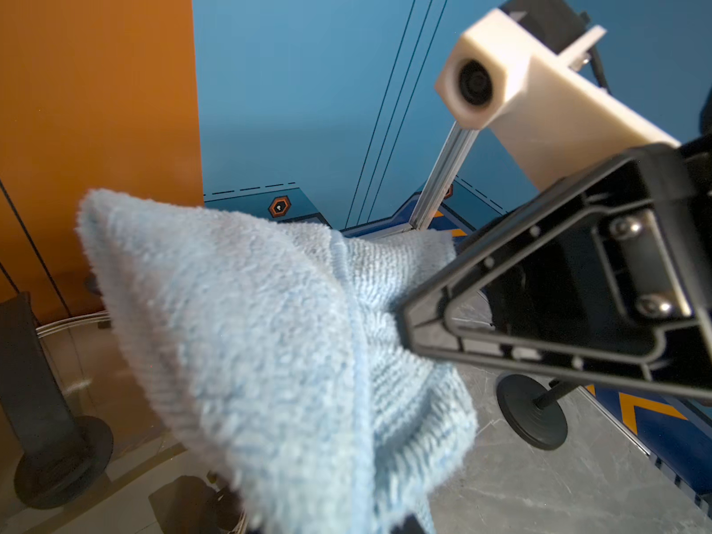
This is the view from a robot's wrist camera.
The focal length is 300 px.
Of the two, pixel [403, 239] and pixel [169, 52], the one nearest the camera is pixel [403, 239].
The z-distance from the camera to pixel [33, 339] is 22.4 cm.
As the crow flies, pixel [33, 339] to pixel [169, 52] is 29.1 cm.
For pixel [209, 28] versus pixel [592, 113], closer to the camera is pixel [592, 113].
Between pixel [44, 180] and pixel [389, 112], the one that lies farther from the camera is pixel [389, 112].
